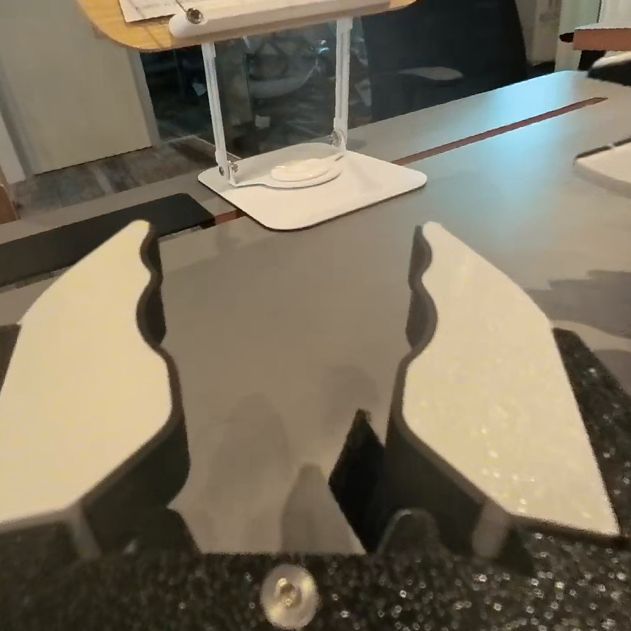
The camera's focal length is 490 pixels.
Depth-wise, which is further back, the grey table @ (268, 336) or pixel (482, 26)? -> pixel (482, 26)
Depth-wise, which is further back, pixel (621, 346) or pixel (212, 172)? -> pixel (212, 172)
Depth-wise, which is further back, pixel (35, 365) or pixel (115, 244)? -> pixel (115, 244)
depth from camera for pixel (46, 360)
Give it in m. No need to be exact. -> approx. 0.08 m
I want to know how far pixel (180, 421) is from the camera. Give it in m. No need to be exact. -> approx. 0.07 m
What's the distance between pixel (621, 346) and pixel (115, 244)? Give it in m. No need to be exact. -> approx. 0.24 m
